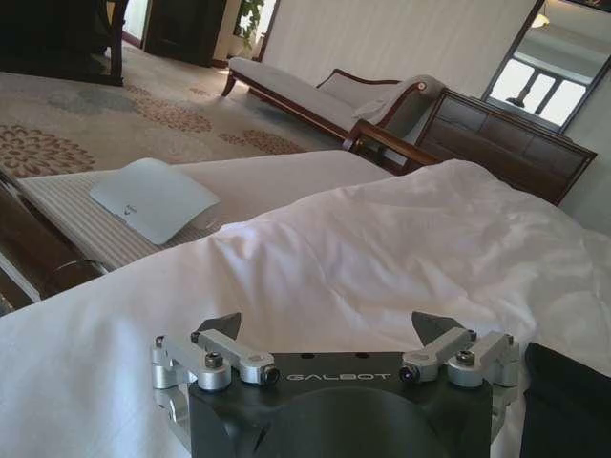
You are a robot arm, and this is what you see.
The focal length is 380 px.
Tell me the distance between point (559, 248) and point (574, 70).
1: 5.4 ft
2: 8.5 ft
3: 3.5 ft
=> 2
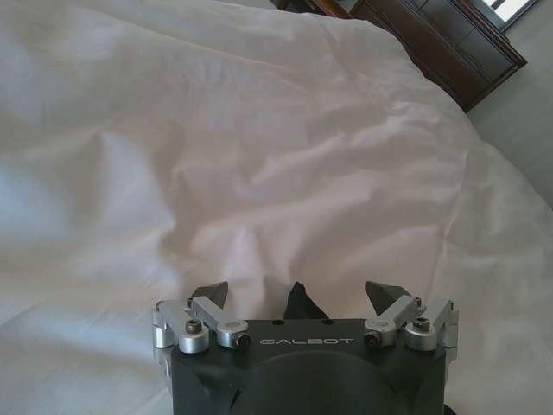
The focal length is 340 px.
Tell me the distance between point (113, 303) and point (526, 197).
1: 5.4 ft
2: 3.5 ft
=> 2
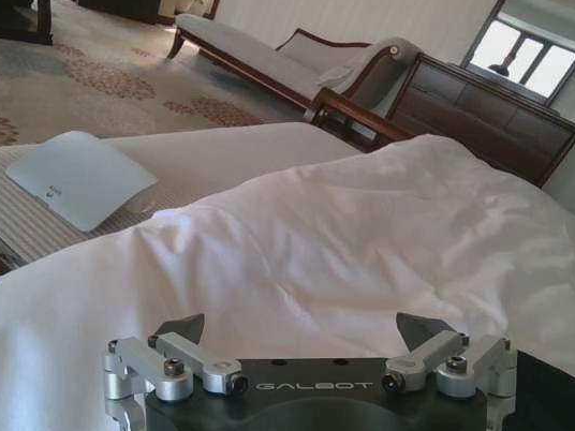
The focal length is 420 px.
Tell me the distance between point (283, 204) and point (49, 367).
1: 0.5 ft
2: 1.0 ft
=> 2
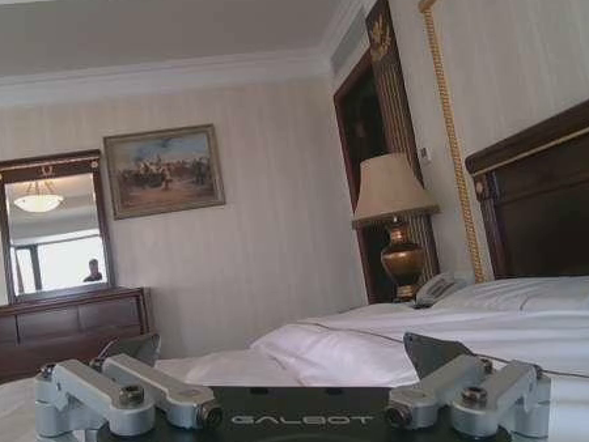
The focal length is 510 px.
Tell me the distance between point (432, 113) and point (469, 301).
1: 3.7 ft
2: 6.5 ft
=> 1
